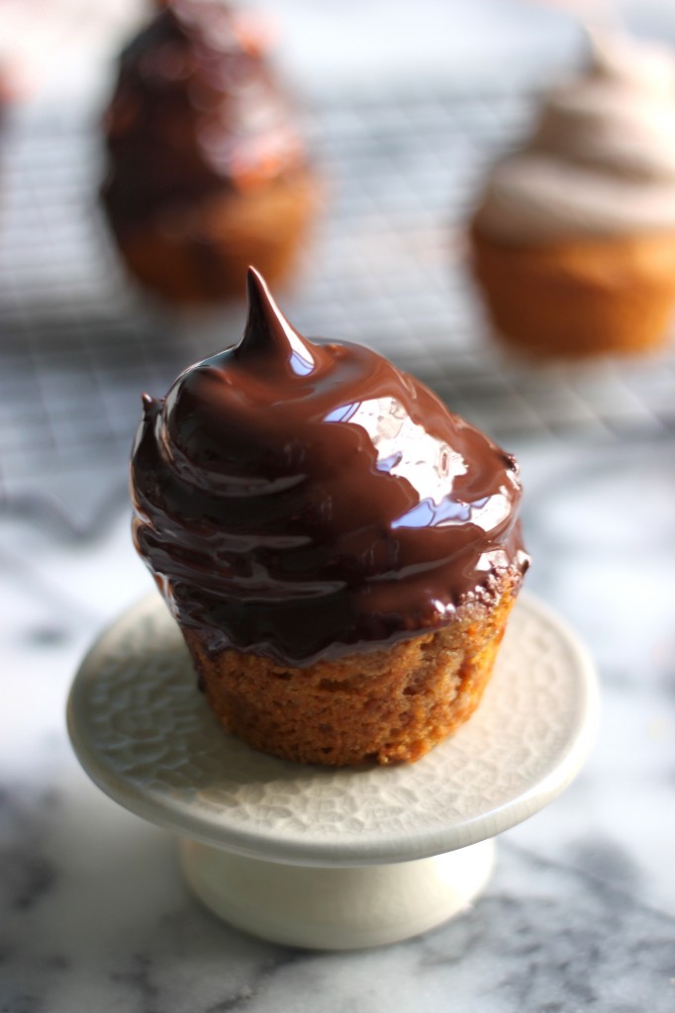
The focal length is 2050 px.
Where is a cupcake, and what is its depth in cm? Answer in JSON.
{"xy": [326, 545], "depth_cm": 36.8}
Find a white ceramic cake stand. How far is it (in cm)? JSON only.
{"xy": [328, 813], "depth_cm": 37.5}
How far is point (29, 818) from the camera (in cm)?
43.4
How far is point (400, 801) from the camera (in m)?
0.38
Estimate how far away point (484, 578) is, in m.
0.38
